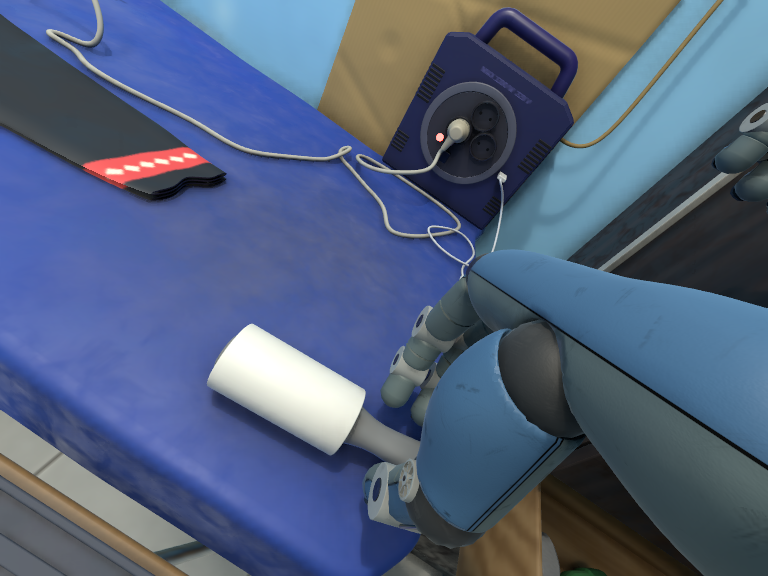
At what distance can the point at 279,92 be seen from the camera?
0.652m

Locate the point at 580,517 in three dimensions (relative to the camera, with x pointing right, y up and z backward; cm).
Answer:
(37.6, -43.9, -64.5)

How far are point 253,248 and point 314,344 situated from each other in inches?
5.03

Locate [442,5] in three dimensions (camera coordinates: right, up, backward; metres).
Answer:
(0.097, 0.467, -0.557)

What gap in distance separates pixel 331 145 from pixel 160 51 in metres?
0.298

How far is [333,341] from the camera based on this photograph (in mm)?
329

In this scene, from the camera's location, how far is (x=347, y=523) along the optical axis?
0.234 metres

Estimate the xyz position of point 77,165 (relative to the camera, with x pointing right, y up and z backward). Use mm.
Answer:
(-290, 116, -319)

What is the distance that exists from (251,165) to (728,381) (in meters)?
0.496

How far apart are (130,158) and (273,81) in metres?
0.430

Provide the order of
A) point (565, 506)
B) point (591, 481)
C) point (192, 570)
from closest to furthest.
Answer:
1. point (591, 481)
2. point (192, 570)
3. point (565, 506)

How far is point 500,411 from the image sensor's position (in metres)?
0.108

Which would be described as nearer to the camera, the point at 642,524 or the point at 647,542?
the point at 642,524

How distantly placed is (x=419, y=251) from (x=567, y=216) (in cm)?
36.2

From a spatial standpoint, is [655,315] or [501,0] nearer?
[655,315]

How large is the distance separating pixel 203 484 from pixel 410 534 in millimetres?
150

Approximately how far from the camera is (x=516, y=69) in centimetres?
51.5

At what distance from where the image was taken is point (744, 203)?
40.5 centimetres

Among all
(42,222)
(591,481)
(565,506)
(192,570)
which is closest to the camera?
(42,222)

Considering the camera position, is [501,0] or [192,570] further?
[192,570]

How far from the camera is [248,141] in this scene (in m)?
0.489

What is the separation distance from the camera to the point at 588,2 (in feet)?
1.637

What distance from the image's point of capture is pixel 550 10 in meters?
0.517
